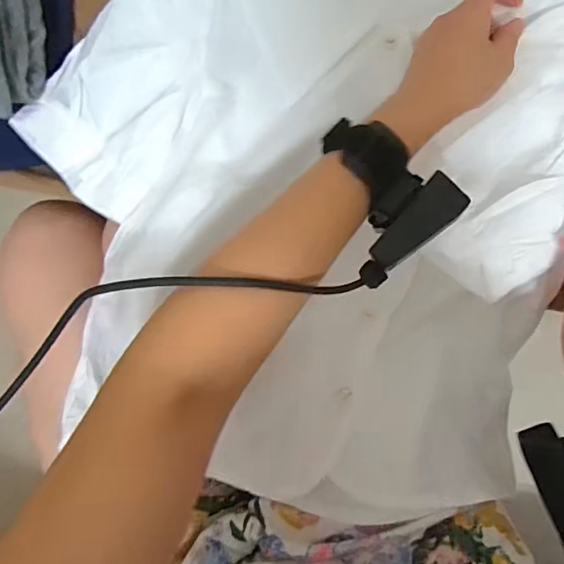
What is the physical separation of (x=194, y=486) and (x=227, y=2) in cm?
34.4

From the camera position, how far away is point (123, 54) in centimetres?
39.2

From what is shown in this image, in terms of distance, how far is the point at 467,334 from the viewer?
16.24 inches

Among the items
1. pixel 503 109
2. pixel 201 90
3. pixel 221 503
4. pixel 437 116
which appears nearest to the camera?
pixel 437 116

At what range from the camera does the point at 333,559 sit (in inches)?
14.84

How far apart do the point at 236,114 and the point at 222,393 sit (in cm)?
22.3

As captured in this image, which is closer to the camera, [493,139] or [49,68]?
[493,139]

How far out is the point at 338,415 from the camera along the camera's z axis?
38.0 cm

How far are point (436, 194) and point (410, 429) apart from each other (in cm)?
19.4

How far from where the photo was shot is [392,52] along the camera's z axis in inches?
14.26

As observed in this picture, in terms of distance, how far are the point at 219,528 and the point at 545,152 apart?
0.384m

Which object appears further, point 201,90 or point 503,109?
point 201,90

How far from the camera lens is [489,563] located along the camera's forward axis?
0.369 metres

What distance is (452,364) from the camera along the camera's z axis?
41.3 cm

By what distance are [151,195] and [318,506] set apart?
258 millimetres

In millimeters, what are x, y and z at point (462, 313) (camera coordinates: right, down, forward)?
(154, 26, 411)

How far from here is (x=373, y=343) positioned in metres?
0.393

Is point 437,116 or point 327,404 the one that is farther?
point 327,404

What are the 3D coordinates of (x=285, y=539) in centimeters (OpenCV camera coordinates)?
(0.5, 18.4, 38.4)

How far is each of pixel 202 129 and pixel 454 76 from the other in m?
0.196

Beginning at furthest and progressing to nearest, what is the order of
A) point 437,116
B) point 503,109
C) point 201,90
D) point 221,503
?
point 221,503 → point 201,90 → point 503,109 → point 437,116

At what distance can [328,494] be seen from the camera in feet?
1.211

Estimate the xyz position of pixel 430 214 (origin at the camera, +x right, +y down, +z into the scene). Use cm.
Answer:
(9.5, -4.3, 30.2)
